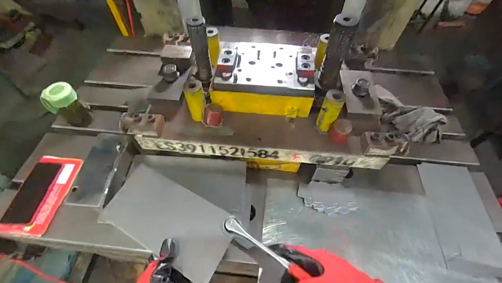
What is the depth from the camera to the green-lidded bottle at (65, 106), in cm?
67.4
